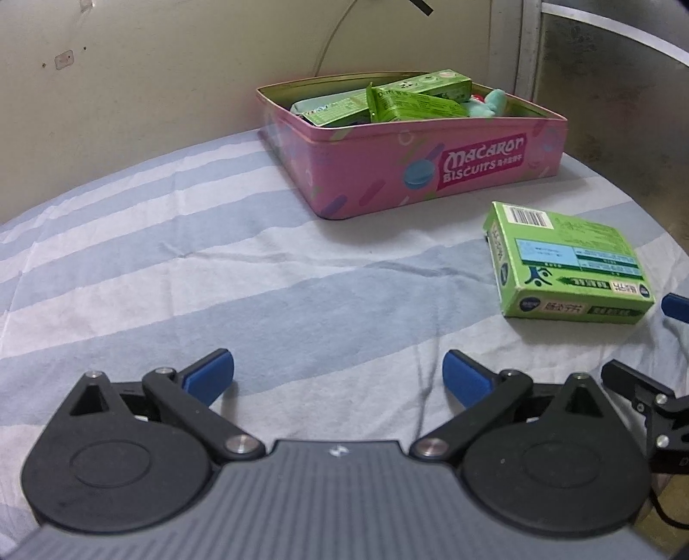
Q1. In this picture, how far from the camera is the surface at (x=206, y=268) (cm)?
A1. 20.5 cm

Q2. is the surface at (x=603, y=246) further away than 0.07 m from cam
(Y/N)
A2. Y

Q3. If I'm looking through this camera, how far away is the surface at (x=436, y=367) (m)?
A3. 0.150 m

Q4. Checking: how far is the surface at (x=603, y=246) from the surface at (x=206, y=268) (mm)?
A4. 279 mm

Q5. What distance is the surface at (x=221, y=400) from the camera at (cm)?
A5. 13.9 cm

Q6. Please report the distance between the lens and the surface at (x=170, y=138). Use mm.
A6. 406 mm

